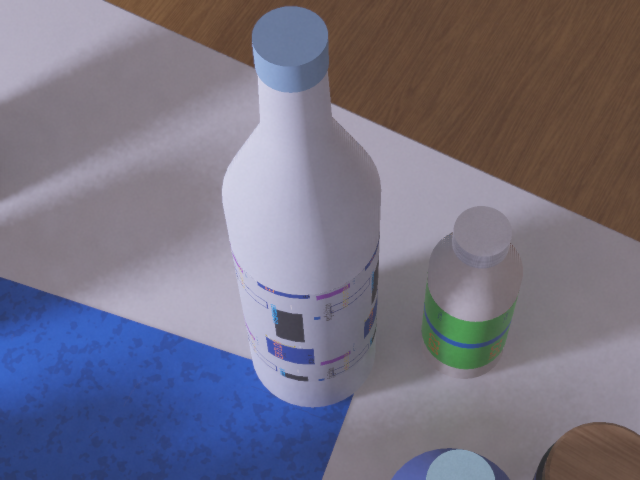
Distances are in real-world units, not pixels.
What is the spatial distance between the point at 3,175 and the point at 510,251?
1.175ft

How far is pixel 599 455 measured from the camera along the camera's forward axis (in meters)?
0.588

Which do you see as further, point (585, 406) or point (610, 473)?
point (585, 406)

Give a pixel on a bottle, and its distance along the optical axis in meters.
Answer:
[304, 223], 0.536 meters

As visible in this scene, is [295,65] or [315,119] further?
[315,119]

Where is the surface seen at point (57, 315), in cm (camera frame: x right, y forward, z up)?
(-16.4, 74.6, -4.7)

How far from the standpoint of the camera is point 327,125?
50.8cm

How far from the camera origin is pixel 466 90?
1782mm

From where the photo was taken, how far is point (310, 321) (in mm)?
607

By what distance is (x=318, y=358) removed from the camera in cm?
64.9

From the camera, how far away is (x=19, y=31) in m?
0.858

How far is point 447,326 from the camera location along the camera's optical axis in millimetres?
664

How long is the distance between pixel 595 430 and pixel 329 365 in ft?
0.492

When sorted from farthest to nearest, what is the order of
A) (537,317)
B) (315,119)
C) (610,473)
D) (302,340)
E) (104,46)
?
(104,46) > (537,317) > (302,340) > (610,473) > (315,119)

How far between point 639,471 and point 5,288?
1.326 ft

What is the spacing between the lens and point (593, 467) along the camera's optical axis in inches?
23.05

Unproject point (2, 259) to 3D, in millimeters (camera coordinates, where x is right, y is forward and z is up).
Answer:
(-204, 767, -13)

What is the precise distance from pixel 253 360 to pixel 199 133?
0.181 metres
